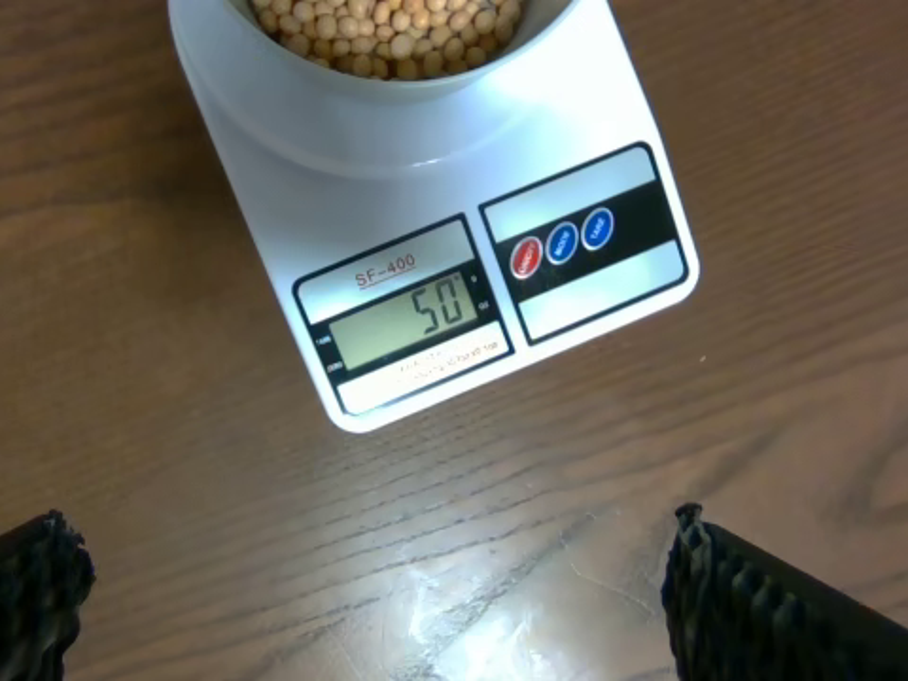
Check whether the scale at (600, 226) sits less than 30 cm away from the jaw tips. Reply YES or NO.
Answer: YES
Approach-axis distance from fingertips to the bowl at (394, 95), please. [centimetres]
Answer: Still 12.8 cm.
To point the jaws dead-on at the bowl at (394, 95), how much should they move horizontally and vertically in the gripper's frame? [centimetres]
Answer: You'd move 0.5 cm to the right and 5.7 cm up.
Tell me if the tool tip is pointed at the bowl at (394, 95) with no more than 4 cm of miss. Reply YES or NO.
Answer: NO
